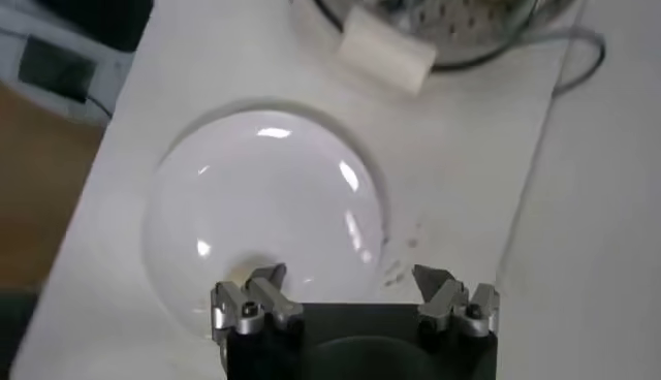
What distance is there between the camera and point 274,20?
0.448 m

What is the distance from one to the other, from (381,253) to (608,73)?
1.508 feet

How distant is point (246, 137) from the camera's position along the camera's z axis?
0.437 m

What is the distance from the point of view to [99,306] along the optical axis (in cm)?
41.7

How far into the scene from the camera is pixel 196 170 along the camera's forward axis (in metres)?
0.429

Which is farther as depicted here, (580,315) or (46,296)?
(580,315)

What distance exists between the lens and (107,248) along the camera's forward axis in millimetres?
418

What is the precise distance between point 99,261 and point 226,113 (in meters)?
0.244

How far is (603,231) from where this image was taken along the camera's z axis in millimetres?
519

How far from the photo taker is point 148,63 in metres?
0.424

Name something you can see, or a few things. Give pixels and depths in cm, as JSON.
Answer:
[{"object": "plate", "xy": [269, 195], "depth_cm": 44.6}]

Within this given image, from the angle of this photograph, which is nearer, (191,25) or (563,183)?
(191,25)

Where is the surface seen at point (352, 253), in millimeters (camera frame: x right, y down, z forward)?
(25, 84, 459)

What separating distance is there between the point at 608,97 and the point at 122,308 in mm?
763

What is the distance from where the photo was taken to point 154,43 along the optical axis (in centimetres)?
42.6

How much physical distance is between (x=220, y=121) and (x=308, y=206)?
15.6 cm

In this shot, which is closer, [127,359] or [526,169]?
[127,359]

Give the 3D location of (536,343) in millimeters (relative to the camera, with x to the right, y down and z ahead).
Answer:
(305, 229, 505)
